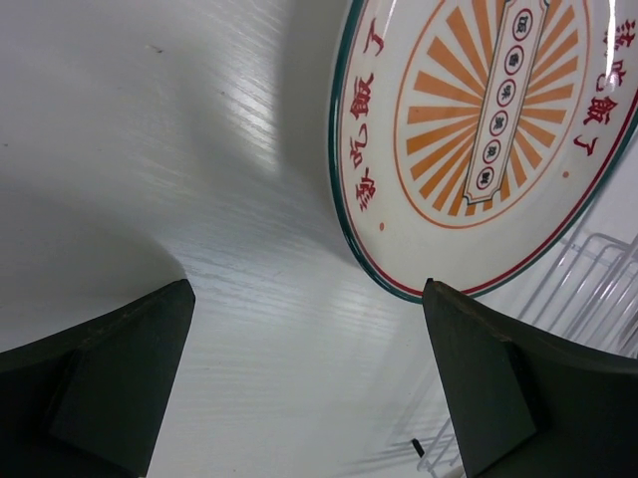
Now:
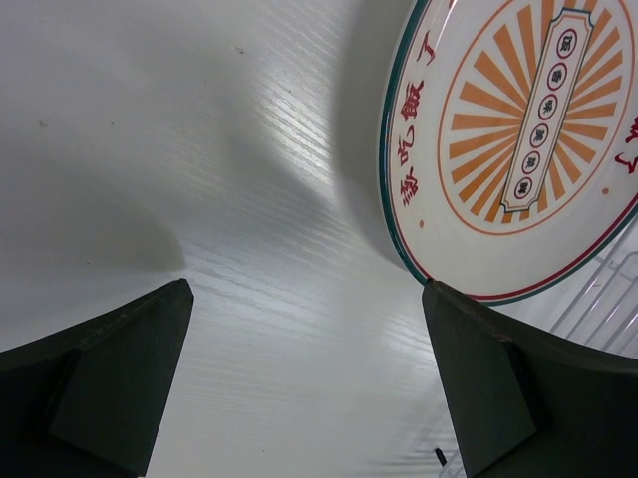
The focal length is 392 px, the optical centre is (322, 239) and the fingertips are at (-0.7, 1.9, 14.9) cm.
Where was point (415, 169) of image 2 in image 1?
[371, 170]
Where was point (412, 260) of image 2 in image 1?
[372, 265]
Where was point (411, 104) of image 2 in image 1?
[361, 100]
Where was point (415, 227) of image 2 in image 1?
[374, 231]
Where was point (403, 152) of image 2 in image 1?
[356, 154]
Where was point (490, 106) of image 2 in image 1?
[447, 95]
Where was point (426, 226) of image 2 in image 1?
[386, 228]
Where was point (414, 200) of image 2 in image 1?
[372, 203]
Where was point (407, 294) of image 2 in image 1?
[371, 296]
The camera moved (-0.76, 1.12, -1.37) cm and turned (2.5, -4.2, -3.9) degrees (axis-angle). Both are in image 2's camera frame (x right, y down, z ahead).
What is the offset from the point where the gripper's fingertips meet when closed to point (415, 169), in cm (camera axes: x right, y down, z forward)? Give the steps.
Same point in image 1: (371, 170)
Lens distortion: small
With the camera's turn undone = (371, 170) rotated by (-2.5, 4.2, 3.9) degrees = (404, 191)
Parallax in y = 191 - 169 = 22 px
Pixels from centre = 191 - 239 = -48 px
Depth = (focal length * move down - pixels from centre * move ahead) / parallax = (392 * 1.12 - (-48) * (-1.37)) / 22 = (439.04 - 65.76) / 22 = 373.28 / 22 = 17.0 cm
Right of the camera = (x - centre x) * depth / focal length = (415 - 322) * 17.0 / 392 = 4.0 cm
Down from the camera = (y - centre y) * depth / focal length = (169 - 239) * 17.0 / 392 = -3.0 cm
From the fingertips = (right, down, depth) - fingertips = (4.0, -3.0, 17.0) - (-0.7, 1.9, 14.9) = (4.7, -4.9, 2.1) cm
Would closing now pinch that exact spot? no
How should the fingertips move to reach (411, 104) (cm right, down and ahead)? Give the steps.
Same point in image 1: (361, 100)
Lens distortion: small
With the camera's turn undone = (361, 100) rotated by (-2.5, 4.2, 3.9) degrees = (398, 121)
Parallax in y = 121 - 104 = 17 px
Pixels from centre = 121 - 239 = -118 px
Depth = (focal length * move down - pixels from centre * move ahead) / parallax = (392 * 1.12 - (-118) * (-1.37)) / 17 = (439.04 - 161.66) / 17 = 277.38 / 17 = 16.3 cm
Right of the camera = (x - centre x) * depth / focal length = (411 - 322) * 16.3 / 392 = 3.7 cm
Down from the camera = (y - centre y) * depth / focal length = (104 - 239) * 16.3 / 392 = -5.6 cm
From the fingertips = (right, down, depth) - fingertips = (3.7, -5.6, 16.3) - (-0.7, 1.9, 14.9) = (4.4, -7.5, 1.4) cm
Would closing now pinch that exact spot? no
